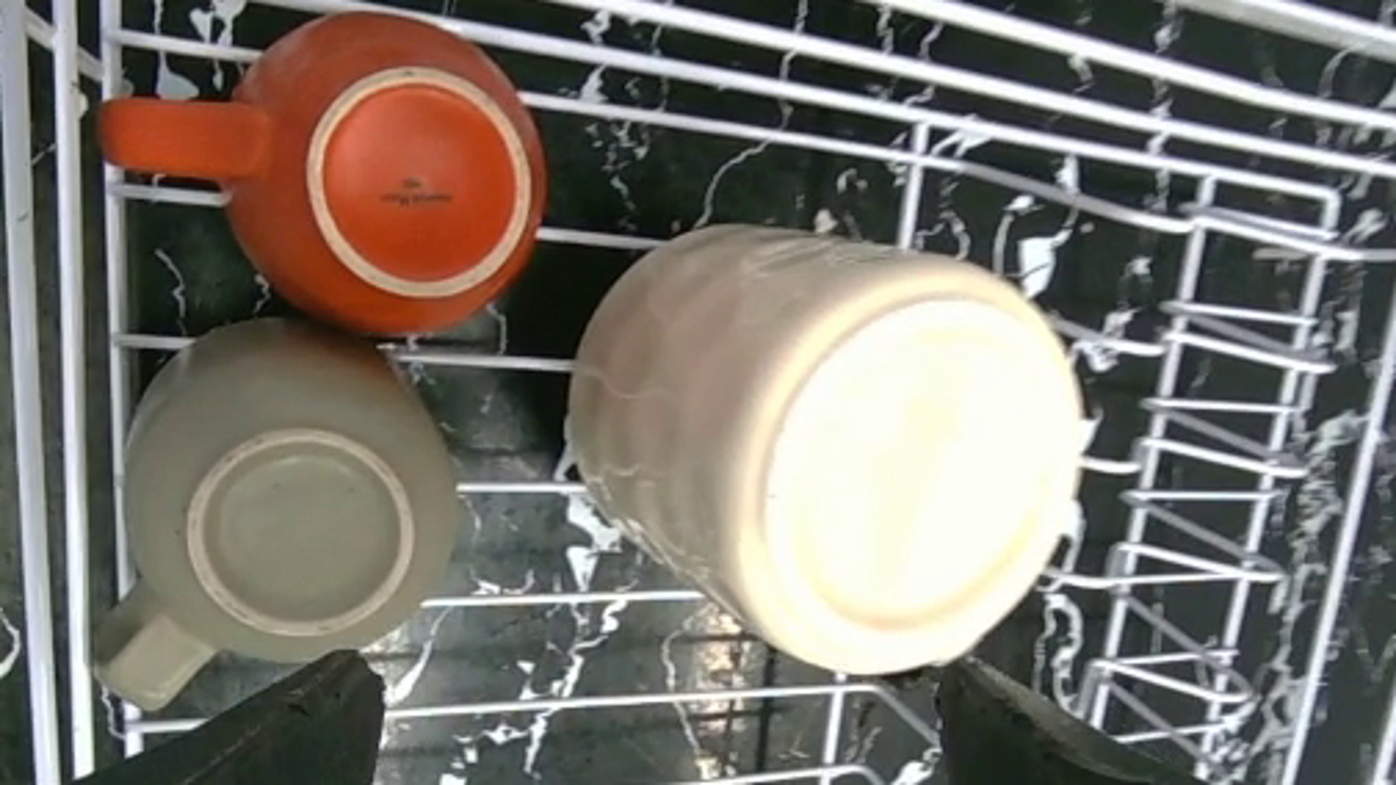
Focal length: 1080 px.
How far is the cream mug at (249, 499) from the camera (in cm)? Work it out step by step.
Physical size ≈ 5.7 cm
Edge pixels: (130, 536), (440, 442)
Size in the image = √((440 − 130)² + (536 − 442)²) = 324 px
Distance = focal length × physical size / size in the image = 1080 × 5.7 / 324 = 19.0 cm
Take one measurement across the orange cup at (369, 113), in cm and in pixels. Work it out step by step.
Physical size ≈ 5.5 cm
Edge pixels: (253, 262), (435, 29)
Size in the image = √((435 − 253)² + (262 − 29)²) = 296 px
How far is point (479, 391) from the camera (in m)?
0.280
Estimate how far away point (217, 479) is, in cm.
18.8
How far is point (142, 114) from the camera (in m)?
0.190
